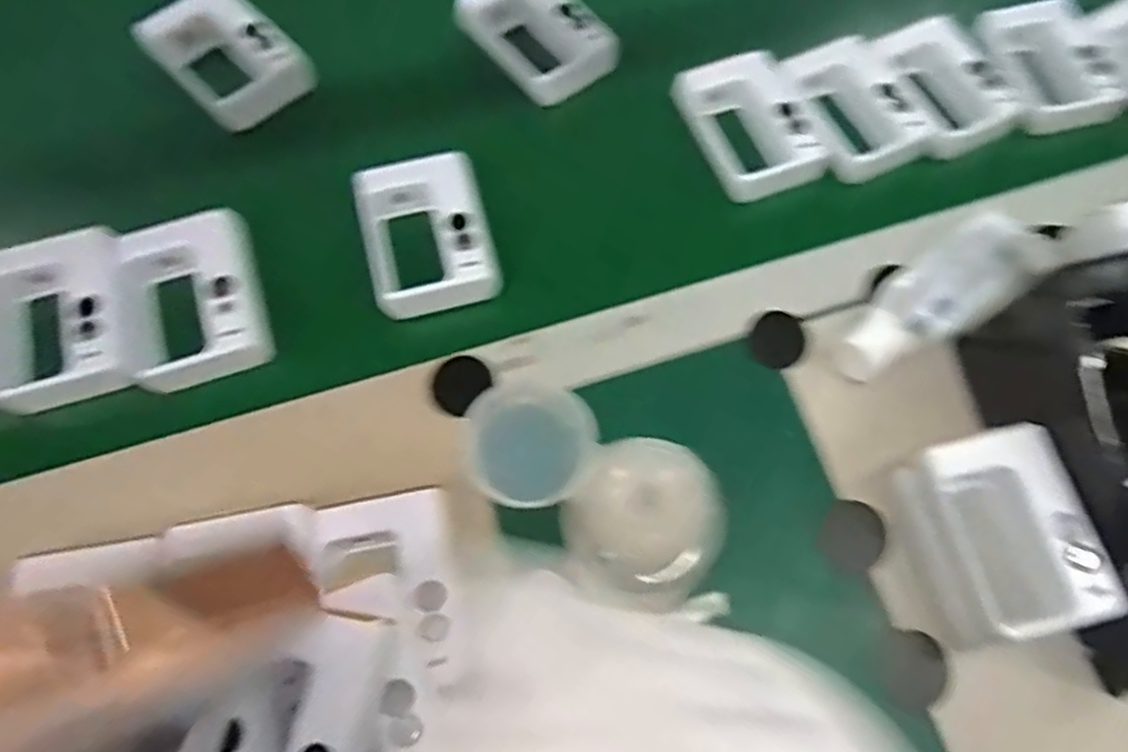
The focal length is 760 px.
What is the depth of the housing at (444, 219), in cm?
45.4
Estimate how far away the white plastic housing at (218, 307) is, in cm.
43.5
